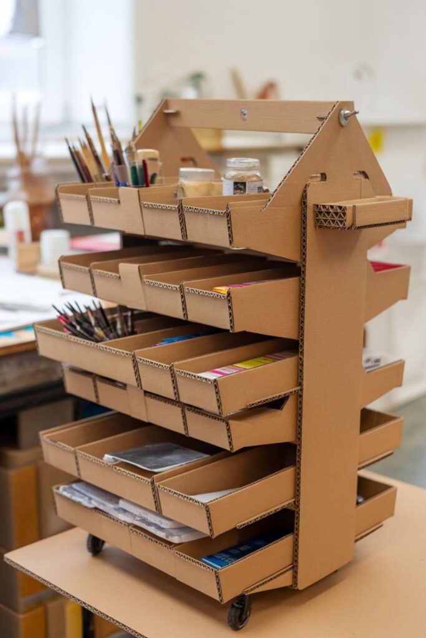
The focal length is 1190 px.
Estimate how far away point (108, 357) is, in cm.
167.6
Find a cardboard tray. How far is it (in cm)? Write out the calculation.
Position in the image: (191, 551)
Endpoints: (59, 514), (289, 566)
Span in the image = √((289 − 59)² + (566 − 514)²) = 236 px
Actual span ≈ 32.7 cm
Depth = focal length × actual span / span in the image = 1190 × 32.7 / 236 = 164.9 cm
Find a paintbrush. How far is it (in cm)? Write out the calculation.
Position in the image: (100, 136)
Endpoints: (90, 97), (107, 168)
Span in the image = √((107 − 90)² + (168 − 97)²) = 73 px
Actual span ≈ 11.5 cm
Depth = focal length × actual span / span in the image = 1190 × 11.5 / 73 = 187.5 cm
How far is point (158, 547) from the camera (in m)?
1.655
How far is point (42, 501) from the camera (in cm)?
219.9
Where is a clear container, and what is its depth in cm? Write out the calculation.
Position in the image: (197, 183)
Endpoints: (178, 182), (220, 184)
Span in the image = √((220 − 178)² + (184 − 182)²) = 42 px
Actual span ≈ 6.2 cm
Depth = focal length × actual span / span in the image = 1190 × 6.2 / 42 = 175.7 cm
